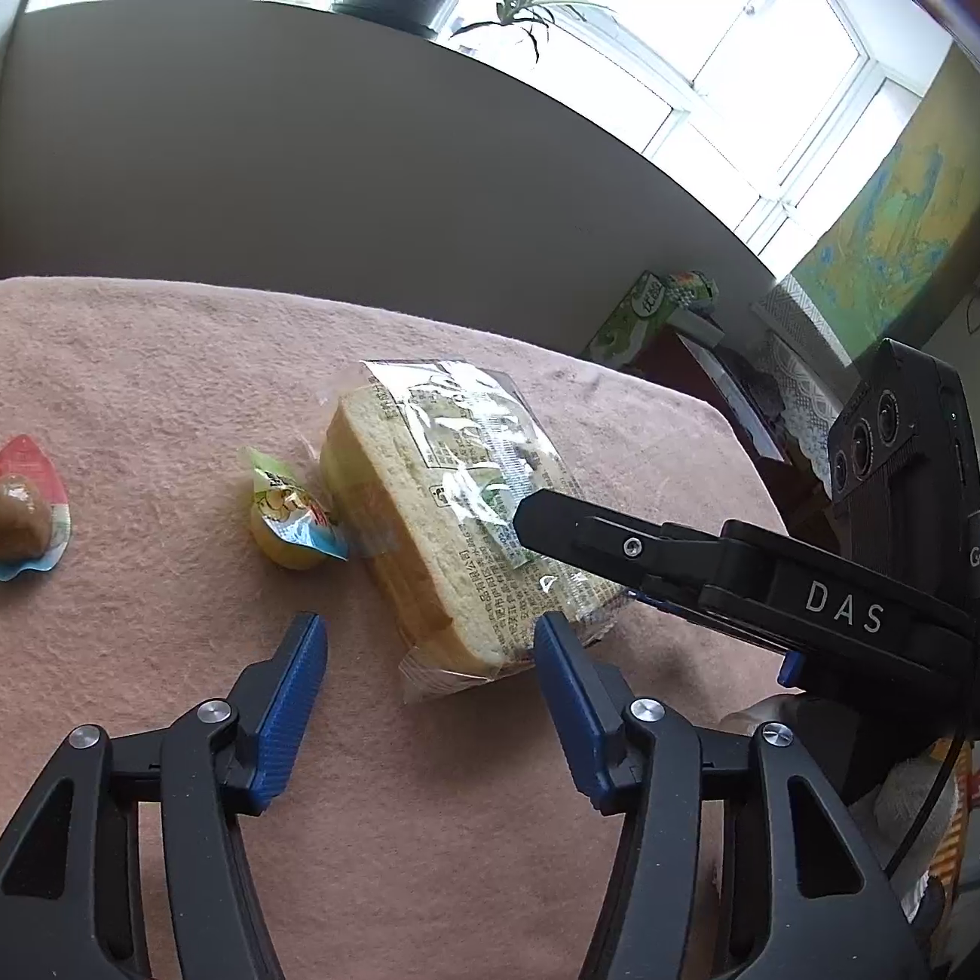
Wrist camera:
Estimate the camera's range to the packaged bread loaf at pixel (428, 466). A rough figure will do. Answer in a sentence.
The z-distance from the camera to the packaged bread loaf at pixel (428, 466) is 14 centimetres.
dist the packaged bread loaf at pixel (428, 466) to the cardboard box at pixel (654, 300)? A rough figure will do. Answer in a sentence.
Measured point to point, the packaged bread loaf at pixel (428, 466) and the cardboard box at pixel (654, 300) are 81 centimetres apart.
